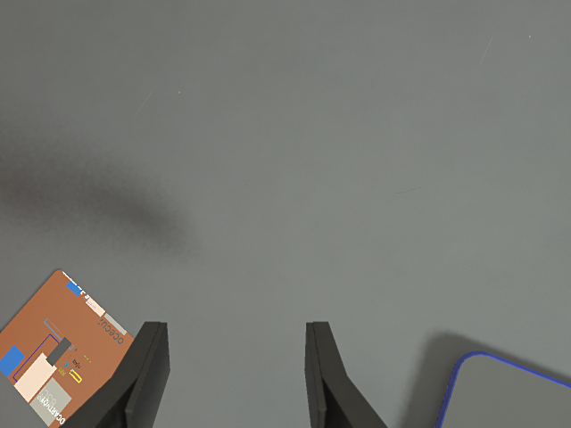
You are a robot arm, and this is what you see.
Operator: What's the distance from my viewpoint to the card @ [61, 349]?
Robot: 23.5cm
Operator: Of the point at [544, 191] and the point at [309, 12], which has the smaller depth?
Robot: The point at [544, 191]
Operator: between the point at [173, 267] and the point at [70, 161] which is further from camera
Robot: The point at [70, 161]
Operator: Could you tell me how far apart the point at [128, 239] and the point at [458, 71] really are?
Robot: 19.8cm
